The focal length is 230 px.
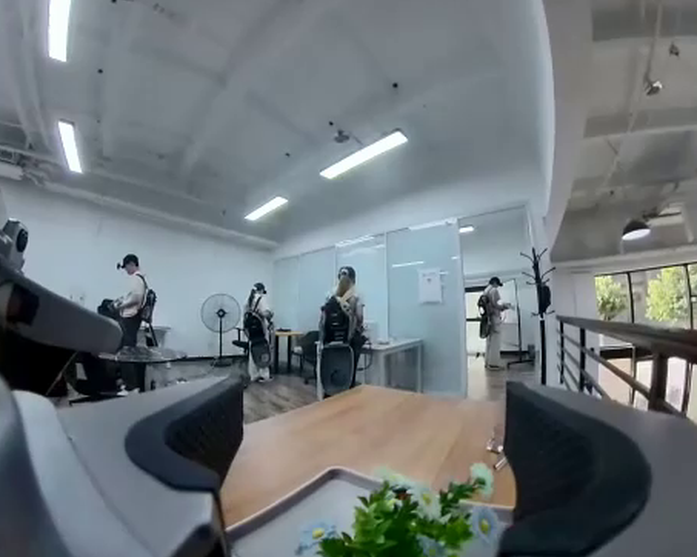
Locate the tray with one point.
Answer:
(285, 539)

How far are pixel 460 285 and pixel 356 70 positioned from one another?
2.93 metres

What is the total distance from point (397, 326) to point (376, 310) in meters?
0.45

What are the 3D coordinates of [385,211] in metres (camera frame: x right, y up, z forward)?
(0.600, 1.108, 3.711)

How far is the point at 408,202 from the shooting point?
135.29 inches

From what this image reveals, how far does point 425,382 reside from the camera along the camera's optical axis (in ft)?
9.64

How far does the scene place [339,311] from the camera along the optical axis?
2462 mm

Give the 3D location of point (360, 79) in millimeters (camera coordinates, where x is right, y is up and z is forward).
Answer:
(100, 2376, 2260)

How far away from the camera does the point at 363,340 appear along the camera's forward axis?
2.52 meters

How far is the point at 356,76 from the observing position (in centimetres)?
222.2

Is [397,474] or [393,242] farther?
[393,242]

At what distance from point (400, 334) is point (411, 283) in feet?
2.47

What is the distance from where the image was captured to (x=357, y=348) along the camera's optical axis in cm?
250.0

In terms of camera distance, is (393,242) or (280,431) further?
(393,242)

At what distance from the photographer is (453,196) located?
2.96m

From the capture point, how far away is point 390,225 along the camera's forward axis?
3.62 m

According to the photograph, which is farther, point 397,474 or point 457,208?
point 457,208

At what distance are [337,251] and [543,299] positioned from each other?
3.34 metres
